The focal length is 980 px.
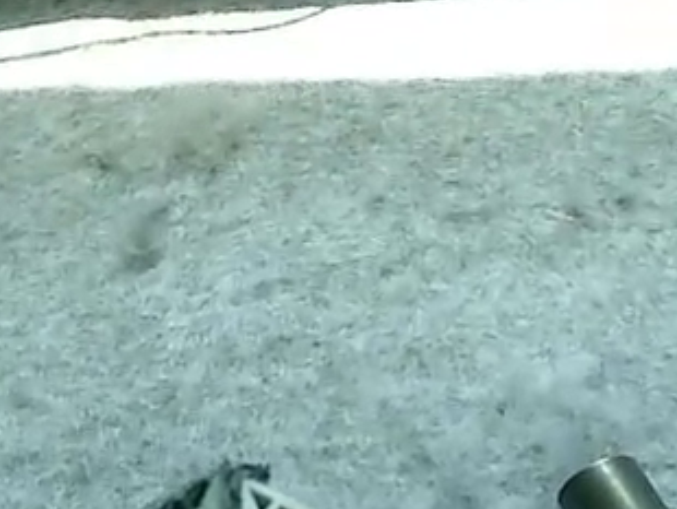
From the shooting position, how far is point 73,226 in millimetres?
285

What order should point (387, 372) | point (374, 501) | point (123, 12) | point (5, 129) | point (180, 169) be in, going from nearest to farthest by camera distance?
point (374, 501) < point (387, 372) < point (180, 169) < point (5, 129) < point (123, 12)

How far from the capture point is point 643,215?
0.271m

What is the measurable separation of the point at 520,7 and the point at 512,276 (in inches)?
4.90

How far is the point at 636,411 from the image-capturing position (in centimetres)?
22.6

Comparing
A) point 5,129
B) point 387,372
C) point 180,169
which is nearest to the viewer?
point 387,372

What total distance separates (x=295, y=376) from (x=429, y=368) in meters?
0.032

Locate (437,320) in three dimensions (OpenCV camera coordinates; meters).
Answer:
(0.025, 0.017, 0.249)

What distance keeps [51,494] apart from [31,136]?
5.42 inches

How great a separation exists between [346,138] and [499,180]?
0.160 feet

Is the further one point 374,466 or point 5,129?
point 5,129

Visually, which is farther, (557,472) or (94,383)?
(94,383)

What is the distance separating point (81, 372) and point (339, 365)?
66 millimetres

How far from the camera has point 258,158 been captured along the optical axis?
29.9 cm

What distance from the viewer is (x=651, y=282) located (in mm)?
254

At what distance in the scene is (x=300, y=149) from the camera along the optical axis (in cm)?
30.1

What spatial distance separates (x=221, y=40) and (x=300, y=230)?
0.101 metres

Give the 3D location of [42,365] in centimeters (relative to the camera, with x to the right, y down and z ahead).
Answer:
(-7.6, 2.8, 24.8)

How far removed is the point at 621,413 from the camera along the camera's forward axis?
0.226 m

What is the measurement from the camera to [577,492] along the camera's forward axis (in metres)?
0.199

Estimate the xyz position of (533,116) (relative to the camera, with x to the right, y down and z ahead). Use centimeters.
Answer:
(5.8, -4.1, 30.4)

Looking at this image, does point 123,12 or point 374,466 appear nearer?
point 374,466

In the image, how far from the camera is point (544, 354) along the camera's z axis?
0.785 ft
